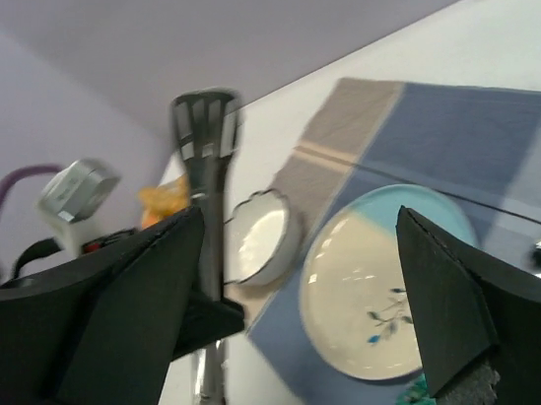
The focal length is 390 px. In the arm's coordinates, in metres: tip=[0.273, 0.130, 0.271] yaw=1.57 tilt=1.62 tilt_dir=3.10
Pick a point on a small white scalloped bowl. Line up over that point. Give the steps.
Small white scalloped bowl: at (263, 228)
Spot straight below the gripper: (509, 372)
Offset right in the image: about -0.276 m
Offset up in the image: about 0.245 m
Image right, in the arm's axes = (cos(yaw), sin(yaw)) = (cos(1.57), sin(1.57)) = (0.001, 1.000)
Image up, in the arm's axes = (-sin(yaw), cos(yaw)) = (-1.000, 0.001)
Move = offset right * image right + offset up * image up = -0.276 * (0.001, 1.000) + 0.245 * (-1.000, 0.001) = (-0.245, -0.276) m
New position = tip + move = (0.273, 0.130) + (-0.245, -0.276) = (0.028, -0.146) m
Distance to move = sqrt((-0.245)^2 + (-0.276)^2) = 0.369 m
Already lined up (within 0.02 m)? 0.369 >= 0.02, so no
